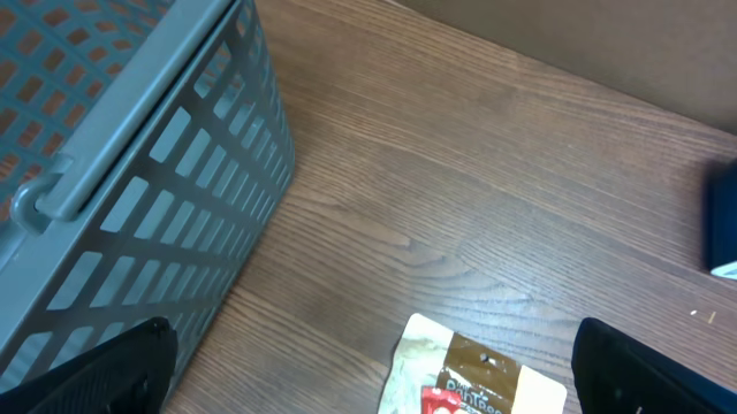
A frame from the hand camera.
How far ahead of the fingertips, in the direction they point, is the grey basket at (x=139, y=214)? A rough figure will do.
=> 0.08 m.
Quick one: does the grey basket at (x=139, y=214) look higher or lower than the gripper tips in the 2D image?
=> Higher.
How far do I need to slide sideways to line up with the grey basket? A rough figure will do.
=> Left: 0.10 m.
